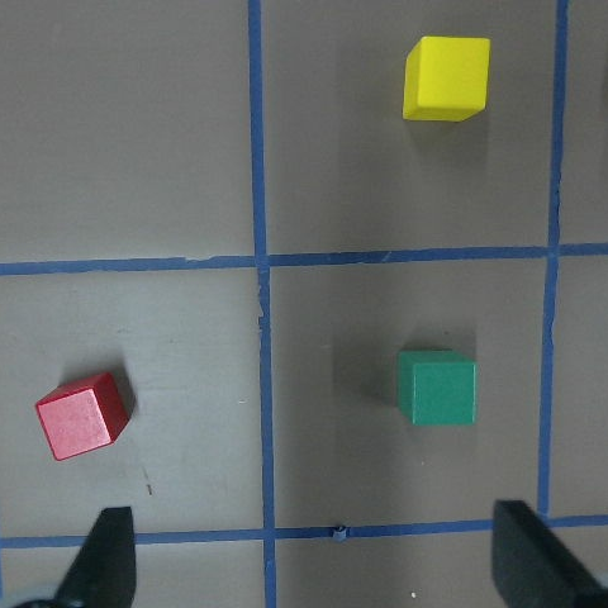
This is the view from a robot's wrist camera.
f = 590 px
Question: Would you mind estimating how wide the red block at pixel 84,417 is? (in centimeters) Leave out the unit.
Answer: 6.5

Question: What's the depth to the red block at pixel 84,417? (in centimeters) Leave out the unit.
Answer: 44.3

